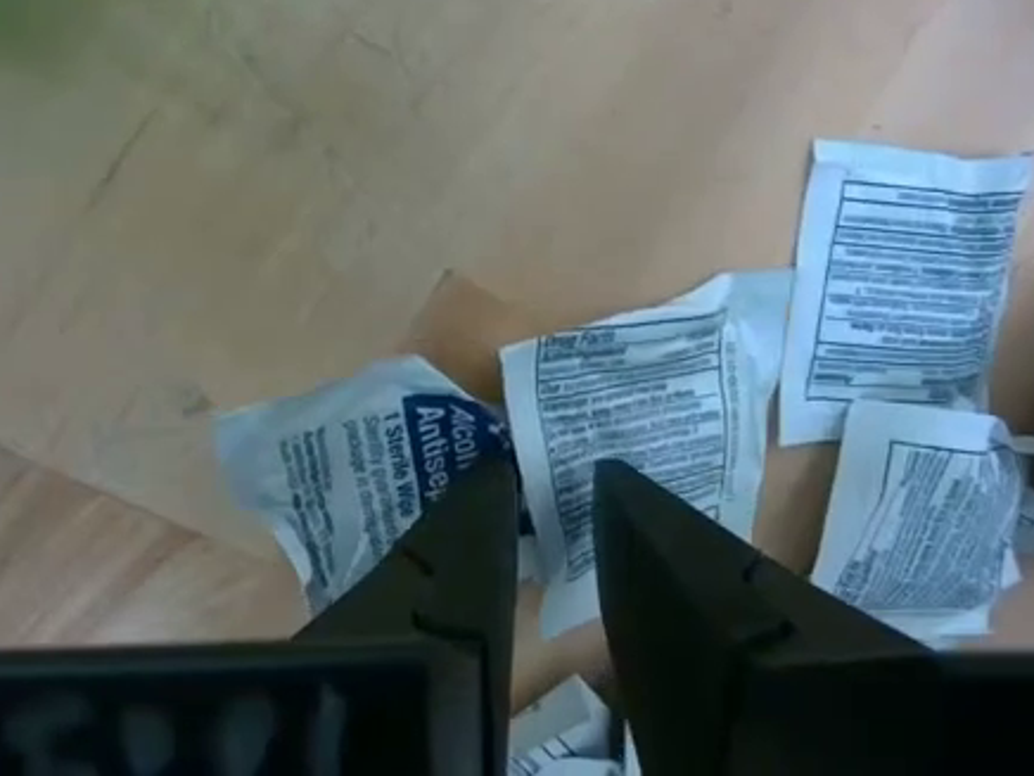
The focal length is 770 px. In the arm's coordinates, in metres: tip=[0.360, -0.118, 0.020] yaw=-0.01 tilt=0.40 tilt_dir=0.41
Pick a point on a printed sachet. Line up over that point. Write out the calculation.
Printed sachet: pixel (641, 435)
Spot straight below the gripper: (546, 476)
Error right in the image: about 0.016 m
Error up in the image: about 0.004 m
Image right, in the arm's axes = (cos(yaw), sin(yaw)) = (cos(-0.01), sin(-0.01)) = (1.000, -0.010)
Image up, in the arm's axes = (-sin(yaw), cos(yaw)) = (0.010, 1.000)
Move = error right * image right + error up * image up = 0.016 * (1.000, -0.010) + 0.004 * (0.010, 1.000) = (0.016, 0.004) m
Goal = tip + move = (0.360, -0.118) + (0.016, 0.004) = (0.376, -0.114) m
Distance to move = sqrt(0.016^2 + 0.004^2) = 0.016 m
Lined up already (within 0.02 m)? 0.016 < 0.02, so yes
